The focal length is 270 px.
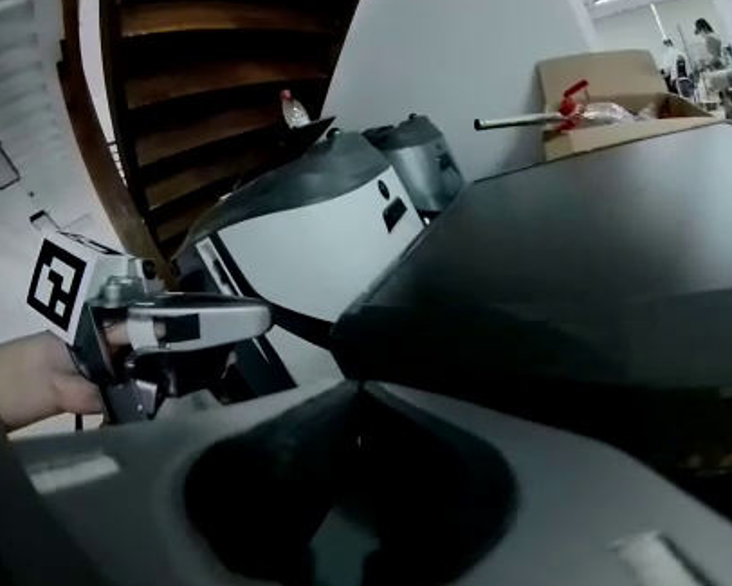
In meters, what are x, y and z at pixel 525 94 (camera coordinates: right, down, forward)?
(0.816, -0.957, 1.025)

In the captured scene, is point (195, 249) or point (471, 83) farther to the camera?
point (471, 83)

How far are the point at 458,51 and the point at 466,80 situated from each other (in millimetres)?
158

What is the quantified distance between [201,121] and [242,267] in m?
1.117

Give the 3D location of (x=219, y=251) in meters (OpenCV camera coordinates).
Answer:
(-0.333, -0.086, 0.565)

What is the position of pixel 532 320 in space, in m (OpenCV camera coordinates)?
(0.121, 0.023, 0.183)

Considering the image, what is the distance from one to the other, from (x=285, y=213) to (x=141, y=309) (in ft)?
1.110

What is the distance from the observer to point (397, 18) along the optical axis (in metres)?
1.015

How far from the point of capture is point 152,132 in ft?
3.027

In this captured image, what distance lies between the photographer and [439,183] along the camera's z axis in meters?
1.075

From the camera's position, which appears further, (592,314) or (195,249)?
(195,249)

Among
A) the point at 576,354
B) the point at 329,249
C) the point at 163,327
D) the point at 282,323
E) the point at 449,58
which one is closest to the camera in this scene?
the point at 576,354

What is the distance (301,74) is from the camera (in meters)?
1.235

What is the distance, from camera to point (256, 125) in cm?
130.8

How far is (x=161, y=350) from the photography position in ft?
0.598

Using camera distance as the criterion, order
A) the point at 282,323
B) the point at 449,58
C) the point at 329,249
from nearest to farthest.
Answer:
the point at 329,249
the point at 282,323
the point at 449,58

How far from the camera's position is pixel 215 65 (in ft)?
2.908

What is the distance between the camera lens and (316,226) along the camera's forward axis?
1.600 feet

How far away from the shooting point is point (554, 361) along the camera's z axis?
0.147m

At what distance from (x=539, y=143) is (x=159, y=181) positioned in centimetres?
203.0

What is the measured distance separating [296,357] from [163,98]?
1136mm

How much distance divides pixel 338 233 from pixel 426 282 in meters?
0.259
